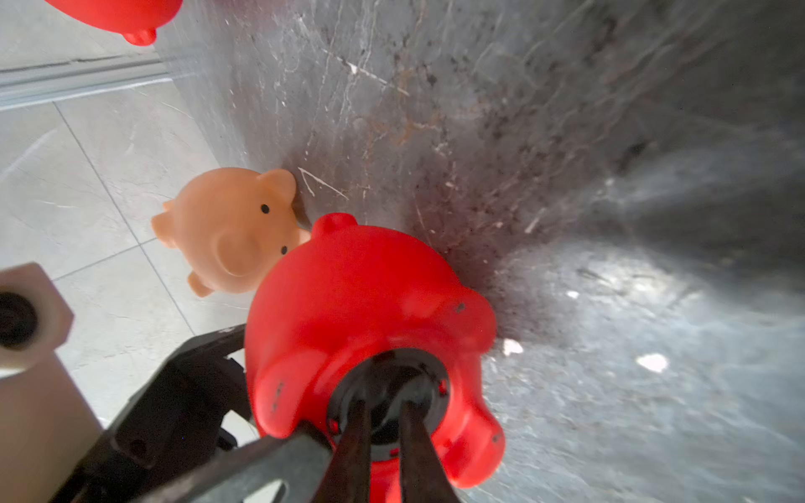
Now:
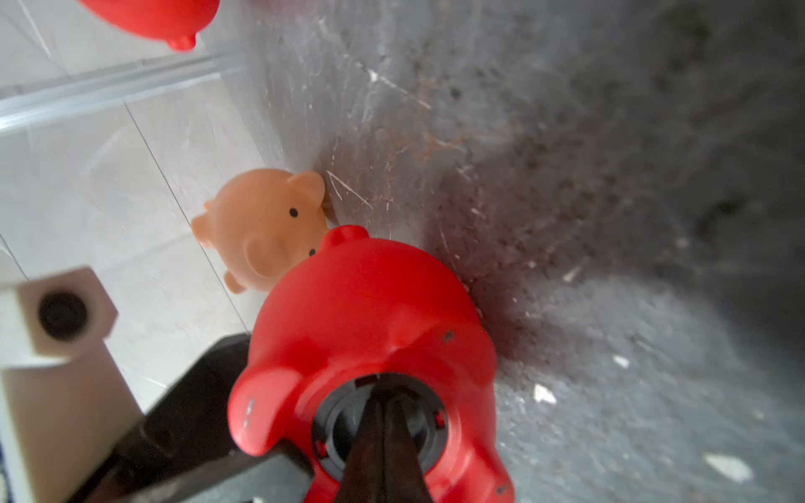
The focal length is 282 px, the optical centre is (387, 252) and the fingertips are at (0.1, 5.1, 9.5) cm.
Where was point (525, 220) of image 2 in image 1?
[493, 185]
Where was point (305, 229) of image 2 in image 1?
[277, 226]
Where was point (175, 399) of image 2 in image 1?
[149, 407]
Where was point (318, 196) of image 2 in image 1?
[289, 194]
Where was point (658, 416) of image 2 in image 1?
[601, 336]
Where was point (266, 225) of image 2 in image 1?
[236, 221]
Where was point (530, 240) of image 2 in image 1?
[497, 203]
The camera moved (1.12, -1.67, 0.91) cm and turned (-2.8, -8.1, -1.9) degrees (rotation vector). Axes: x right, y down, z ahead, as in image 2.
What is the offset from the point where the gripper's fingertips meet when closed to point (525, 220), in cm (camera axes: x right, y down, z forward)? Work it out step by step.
In image 1: (493, 185)
Lens distortion: small
Without the rotation = (493, 185) rotated by (2.8, 8.1, 1.9) degrees = (546, 170)
Parallax in y = 170 - 220 = -50 px
Pixels from centre = 170 - 252 = -82 px
Depth = (focal length * move down - pixels from centre * move ahead) / parallax = (282 * (-1.67) - (-82) * 0.91) / (-50) = (-470.94 - (-74.62)) / (-50) = -396.32 / (-50) = 7.9 cm
Right of the camera = (x - centre x) * depth / focal length = (525 - 387) * 7.9 / 282 = 3.9 cm
Down from the camera = (y - centre y) * depth / focal length = (220 - 252) * 7.9 / 282 = -0.9 cm
Offset = (right, down, depth) - fingertips = (3.9, -0.9, 7.9) - (0.1, 5.1, 9.5) = (3.8, -6.0, -1.6) cm
Between the fingers? no
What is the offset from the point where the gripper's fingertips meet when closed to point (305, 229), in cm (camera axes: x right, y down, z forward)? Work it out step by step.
In image 1: (277, 226)
Lens distortion: small
Without the rotation = (277, 226) rotated by (2.8, 8.1, 1.9) degrees = (321, 211)
Parallax in y = 211 - 229 = -18 px
Pixels from centre = 211 - 252 = -41 px
Depth = (focal length * move down - pixels from centre * move ahead) / parallax = (282 * (-1.67) - (-41) * 0.91) / (-18) = (-470.94 - (-37.31)) / (-18) = -433.63 / (-18) = 24.1 cm
Right of the camera: about -7.0 cm
Down from the camera: about -1.8 cm
Offset = (right, down, depth) - fingertips = (-7.0, -1.8, 24.1) - (0.1, 5.1, 9.5) = (-7.1, -6.9, 14.6) cm
Between the fingers? no
